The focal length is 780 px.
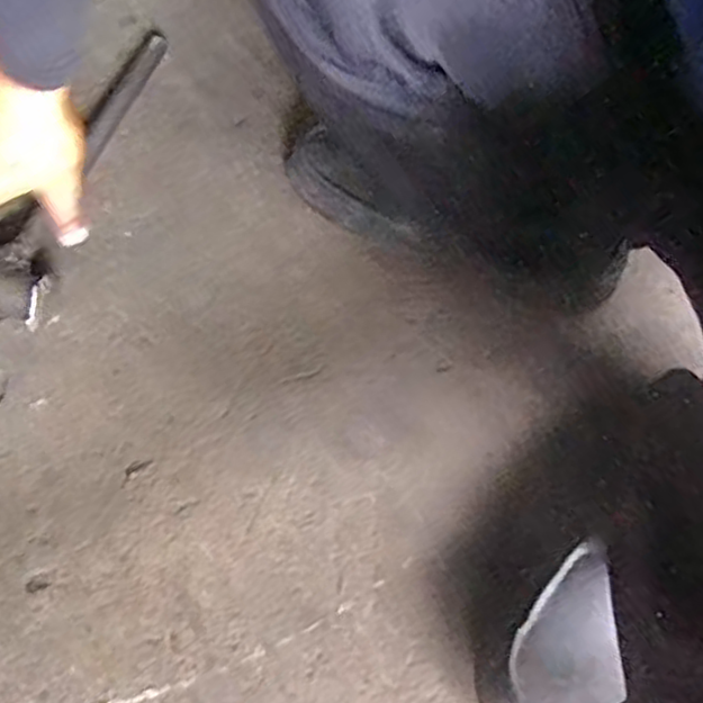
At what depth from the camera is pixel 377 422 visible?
63.1cm

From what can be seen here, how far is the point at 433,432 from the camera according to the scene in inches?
24.98

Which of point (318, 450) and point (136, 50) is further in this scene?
point (136, 50)

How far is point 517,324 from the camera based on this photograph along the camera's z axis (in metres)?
0.68

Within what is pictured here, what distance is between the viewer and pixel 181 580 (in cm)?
54.0

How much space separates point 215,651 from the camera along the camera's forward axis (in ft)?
1.71

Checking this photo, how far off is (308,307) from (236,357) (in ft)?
0.26

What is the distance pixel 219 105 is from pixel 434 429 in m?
0.39

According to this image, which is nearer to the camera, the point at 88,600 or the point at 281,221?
the point at 88,600

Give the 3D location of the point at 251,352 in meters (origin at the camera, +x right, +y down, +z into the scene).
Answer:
(-0.084, 0.001, 0.640)

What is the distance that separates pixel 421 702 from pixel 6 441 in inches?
13.53

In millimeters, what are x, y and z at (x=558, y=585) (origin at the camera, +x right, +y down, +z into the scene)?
(130, 149, 533)

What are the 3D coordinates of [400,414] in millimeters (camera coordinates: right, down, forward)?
(37, 49, 639)

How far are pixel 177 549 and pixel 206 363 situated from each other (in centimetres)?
15.1

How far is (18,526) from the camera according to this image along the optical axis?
1.753ft

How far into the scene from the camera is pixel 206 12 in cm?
82.4

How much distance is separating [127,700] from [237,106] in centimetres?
54.7

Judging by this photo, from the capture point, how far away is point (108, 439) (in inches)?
22.66

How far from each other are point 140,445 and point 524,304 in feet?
1.12

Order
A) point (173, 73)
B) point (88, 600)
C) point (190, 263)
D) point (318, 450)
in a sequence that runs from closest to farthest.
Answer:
point (88, 600)
point (318, 450)
point (190, 263)
point (173, 73)

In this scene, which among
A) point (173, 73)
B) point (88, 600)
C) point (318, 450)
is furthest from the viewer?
point (173, 73)

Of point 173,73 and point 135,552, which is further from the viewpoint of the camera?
point 173,73

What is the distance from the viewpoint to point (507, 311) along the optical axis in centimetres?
68.5
